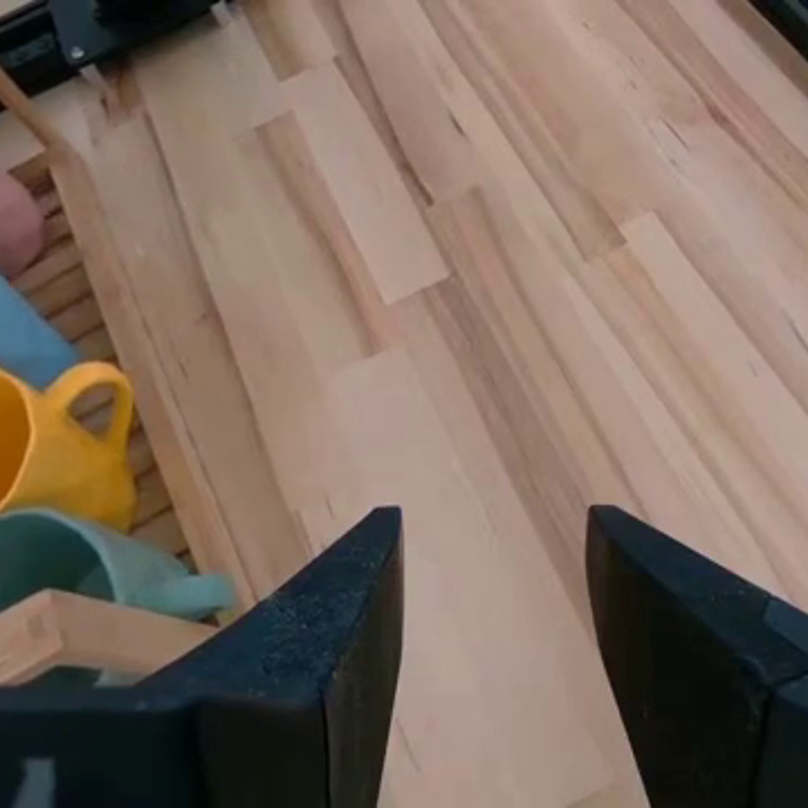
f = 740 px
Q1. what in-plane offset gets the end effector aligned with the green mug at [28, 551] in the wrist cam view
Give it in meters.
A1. 0.186 left; 0.111 down

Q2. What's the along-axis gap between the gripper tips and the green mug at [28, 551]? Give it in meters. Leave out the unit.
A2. 0.175

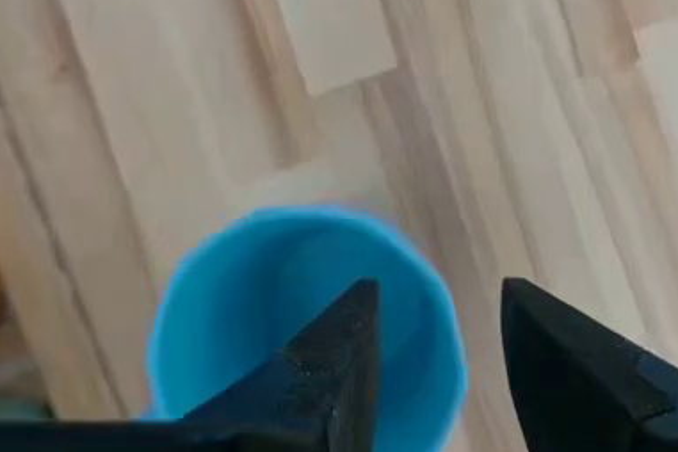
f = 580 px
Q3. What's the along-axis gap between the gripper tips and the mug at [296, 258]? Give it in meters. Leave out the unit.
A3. 0.131

